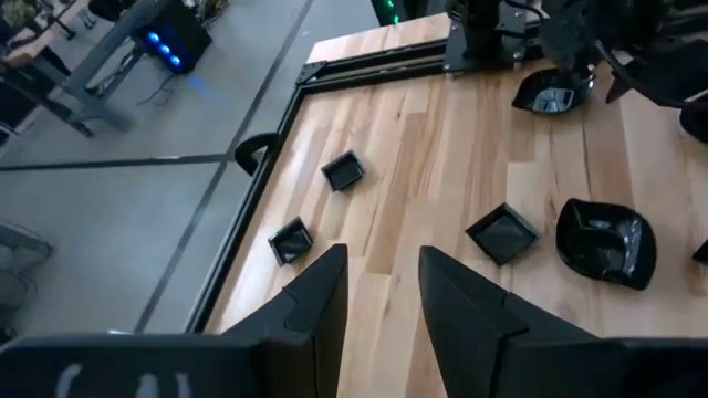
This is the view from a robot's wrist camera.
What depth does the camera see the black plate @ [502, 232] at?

around 42.7 centimetres

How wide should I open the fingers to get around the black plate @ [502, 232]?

around 6.1 centimetres

